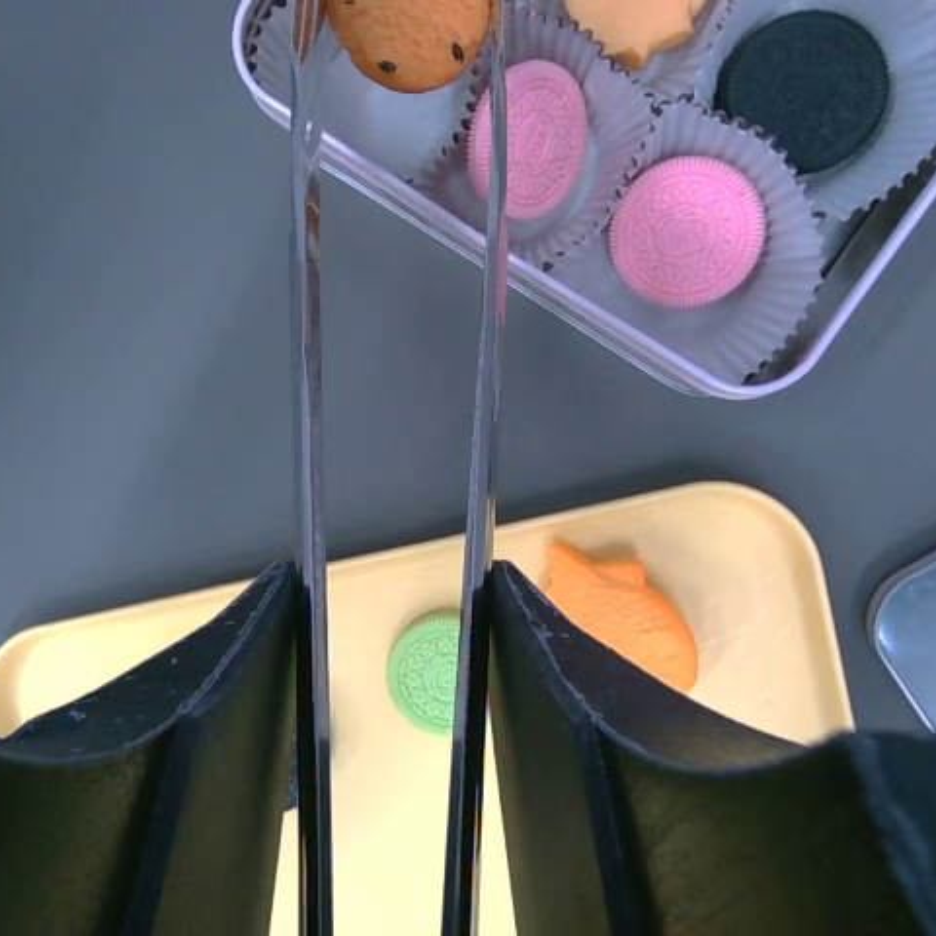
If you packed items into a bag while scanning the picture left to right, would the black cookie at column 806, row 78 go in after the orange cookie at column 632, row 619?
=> yes
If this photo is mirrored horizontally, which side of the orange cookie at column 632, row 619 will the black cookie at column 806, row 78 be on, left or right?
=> left
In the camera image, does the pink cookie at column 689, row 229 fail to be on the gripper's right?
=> no
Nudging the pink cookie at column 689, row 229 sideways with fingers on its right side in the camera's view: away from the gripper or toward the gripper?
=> toward the gripper
